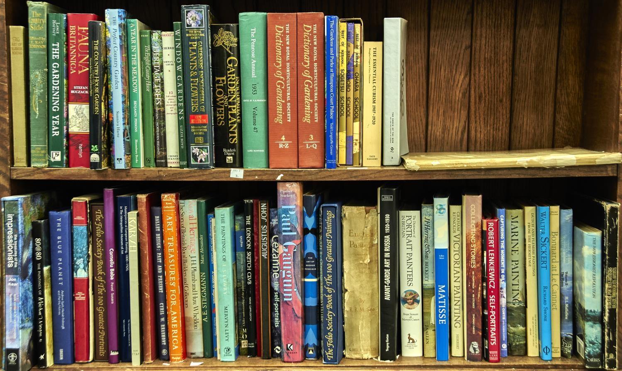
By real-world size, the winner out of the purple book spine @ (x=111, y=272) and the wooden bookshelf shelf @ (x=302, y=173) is the wooden bookshelf shelf.
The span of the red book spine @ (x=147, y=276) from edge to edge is 1 inch.
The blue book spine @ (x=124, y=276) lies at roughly 46 inches from the camera.
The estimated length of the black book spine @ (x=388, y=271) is 12 inches.
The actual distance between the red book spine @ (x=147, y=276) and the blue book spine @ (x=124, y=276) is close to 2 inches.
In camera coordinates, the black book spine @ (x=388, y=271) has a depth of 45 inches.
